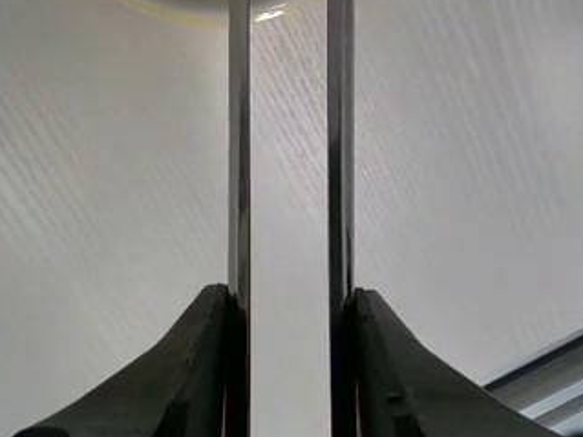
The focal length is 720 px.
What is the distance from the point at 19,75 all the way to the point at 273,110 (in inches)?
3.79

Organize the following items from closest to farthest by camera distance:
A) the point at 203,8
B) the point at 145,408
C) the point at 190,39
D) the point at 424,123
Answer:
the point at 145,408 → the point at 203,8 → the point at 190,39 → the point at 424,123

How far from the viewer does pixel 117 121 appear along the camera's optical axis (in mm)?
277

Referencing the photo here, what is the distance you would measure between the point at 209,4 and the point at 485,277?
7.32 inches

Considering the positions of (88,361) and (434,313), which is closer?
(88,361)

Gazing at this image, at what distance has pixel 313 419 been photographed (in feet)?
1.12

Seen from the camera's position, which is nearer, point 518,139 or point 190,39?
point 190,39

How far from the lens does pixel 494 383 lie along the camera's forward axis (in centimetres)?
35.3

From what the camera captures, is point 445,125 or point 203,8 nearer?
point 203,8

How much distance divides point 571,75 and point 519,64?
0.082 ft

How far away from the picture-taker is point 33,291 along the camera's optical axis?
29.5 cm

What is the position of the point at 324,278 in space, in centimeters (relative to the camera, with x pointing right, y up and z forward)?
(1.5, -2.7, 31.6)

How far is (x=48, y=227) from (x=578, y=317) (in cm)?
25.1

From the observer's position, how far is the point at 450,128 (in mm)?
302

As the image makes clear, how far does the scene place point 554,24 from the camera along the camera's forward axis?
0.29m

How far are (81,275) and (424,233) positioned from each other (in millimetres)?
149

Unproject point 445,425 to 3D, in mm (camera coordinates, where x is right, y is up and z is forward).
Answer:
(17, -23, 79)

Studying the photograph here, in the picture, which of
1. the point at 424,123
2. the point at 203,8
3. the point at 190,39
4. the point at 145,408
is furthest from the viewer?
the point at 424,123

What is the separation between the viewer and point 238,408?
137mm

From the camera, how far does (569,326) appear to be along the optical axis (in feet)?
1.15

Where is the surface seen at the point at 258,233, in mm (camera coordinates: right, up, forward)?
(-14, -6, 303)

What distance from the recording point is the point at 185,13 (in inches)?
8.49
